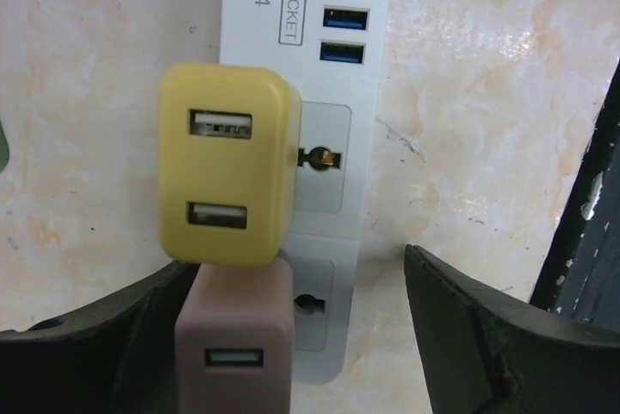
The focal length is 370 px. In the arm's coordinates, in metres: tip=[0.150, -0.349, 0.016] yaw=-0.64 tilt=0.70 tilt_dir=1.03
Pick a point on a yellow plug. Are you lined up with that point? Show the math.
Yellow plug: pixel (230, 107)
Where the gripper would land, going straight down: (308, 255)
Error right in the image: about -0.009 m
Error up in the image: about 0.051 m
Image right, in the arm's axes = (cos(yaw), sin(yaw)) = (cos(-0.64), sin(-0.64)) = (0.802, -0.597)
Image up, in the arm's axes = (-sin(yaw), cos(yaw)) = (0.597, 0.802)
Move = error right * image right + error up * image up = -0.009 * (0.802, -0.597) + 0.051 * (0.597, 0.802) = (0.023, 0.046) m
Target = tip + move = (0.150, -0.349) + (0.023, 0.046) = (0.173, -0.303) m
Length of the move = sqrt(0.023^2 + 0.046^2) = 0.051 m
Lined up (within 0.02 m)? 0.051 >= 0.02, so no
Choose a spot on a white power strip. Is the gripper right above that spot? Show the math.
White power strip: pixel (313, 39)
Where the gripper would land, going straight down: (308, 255)
Error right in the image: about 0.004 m
Error up in the image: about 0.074 m
Image right, in the arm's axes = (cos(yaw), sin(yaw)) = (cos(-0.64), sin(-0.64)) = (0.802, -0.597)
Image up, in the arm's axes = (-sin(yaw), cos(yaw)) = (0.597, 0.802)
Move = error right * image right + error up * image up = 0.004 * (0.802, -0.597) + 0.074 * (0.597, 0.802) = (0.047, 0.057) m
Target = tip + move = (0.150, -0.349) + (0.047, 0.057) = (0.197, -0.292) m
Length of the move = sqrt(0.047^2 + 0.057^2) = 0.074 m
Lined up (within 0.02 m)? 0.074 >= 0.02, so no
